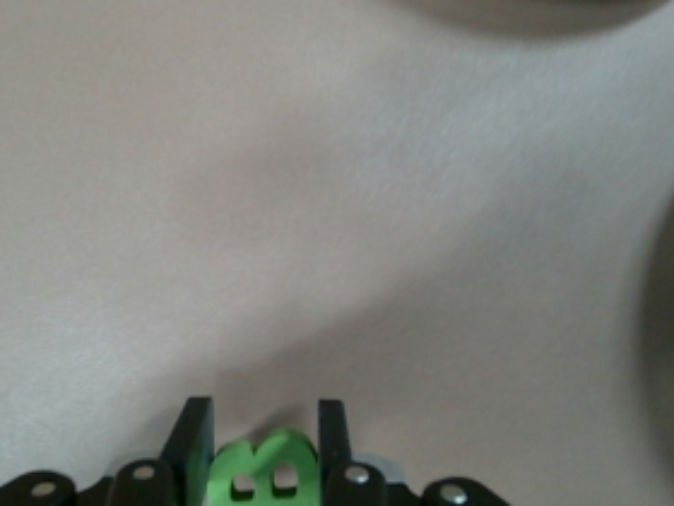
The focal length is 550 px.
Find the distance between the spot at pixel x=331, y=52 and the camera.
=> about 182 mm
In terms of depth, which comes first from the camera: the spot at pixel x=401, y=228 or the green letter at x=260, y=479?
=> the green letter at x=260, y=479
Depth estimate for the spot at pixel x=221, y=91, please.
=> about 178 mm
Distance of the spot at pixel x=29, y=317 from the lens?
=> about 170 mm
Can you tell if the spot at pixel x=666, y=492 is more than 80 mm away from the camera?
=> yes
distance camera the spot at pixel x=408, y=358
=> about 183 mm
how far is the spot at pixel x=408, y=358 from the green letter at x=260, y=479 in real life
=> about 60 mm
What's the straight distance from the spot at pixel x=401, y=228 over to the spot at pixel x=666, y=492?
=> about 123 mm
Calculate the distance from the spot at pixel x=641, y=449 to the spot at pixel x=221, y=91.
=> about 182 mm
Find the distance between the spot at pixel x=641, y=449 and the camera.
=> about 190 mm
